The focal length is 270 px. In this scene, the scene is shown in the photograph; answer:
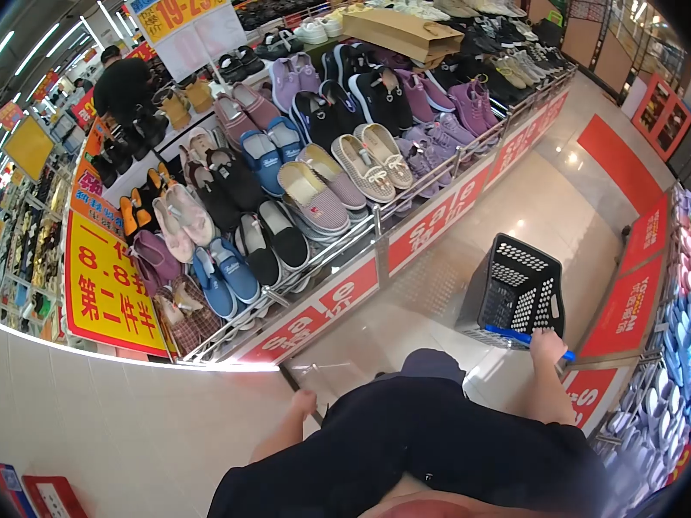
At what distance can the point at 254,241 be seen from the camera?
711mm

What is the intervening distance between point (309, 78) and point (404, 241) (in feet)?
2.338

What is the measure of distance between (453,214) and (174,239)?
1214 millimetres

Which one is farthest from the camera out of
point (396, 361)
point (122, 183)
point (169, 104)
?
point (396, 361)

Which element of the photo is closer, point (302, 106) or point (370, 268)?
point (302, 106)

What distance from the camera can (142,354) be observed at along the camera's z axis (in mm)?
551

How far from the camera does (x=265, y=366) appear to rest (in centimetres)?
114.2

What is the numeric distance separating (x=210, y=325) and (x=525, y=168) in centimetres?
236.4

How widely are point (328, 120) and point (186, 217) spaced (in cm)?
51.9

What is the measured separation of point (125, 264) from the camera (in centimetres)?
70.1

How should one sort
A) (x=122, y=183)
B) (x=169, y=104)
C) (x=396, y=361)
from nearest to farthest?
(x=169, y=104) → (x=122, y=183) → (x=396, y=361)

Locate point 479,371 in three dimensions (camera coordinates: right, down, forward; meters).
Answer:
(2.385, 1.981, 3.995)

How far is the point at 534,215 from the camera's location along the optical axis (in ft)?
5.954

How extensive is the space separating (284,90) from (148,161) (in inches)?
22.80

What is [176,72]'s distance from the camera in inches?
24.66

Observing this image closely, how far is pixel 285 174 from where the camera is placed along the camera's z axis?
2.268 ft

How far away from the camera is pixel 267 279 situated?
715mm

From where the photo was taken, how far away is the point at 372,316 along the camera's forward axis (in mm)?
1445

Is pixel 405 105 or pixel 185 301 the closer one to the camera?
pixel 185 301

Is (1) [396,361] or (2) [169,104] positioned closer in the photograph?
(2) [169,104]

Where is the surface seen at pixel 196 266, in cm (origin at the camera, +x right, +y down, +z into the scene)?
(-44.7, 2.3, 71.2)

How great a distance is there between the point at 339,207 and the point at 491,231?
1.604m

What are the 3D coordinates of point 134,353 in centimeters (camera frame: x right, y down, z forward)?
(-57.8, 26.3, 52.4)
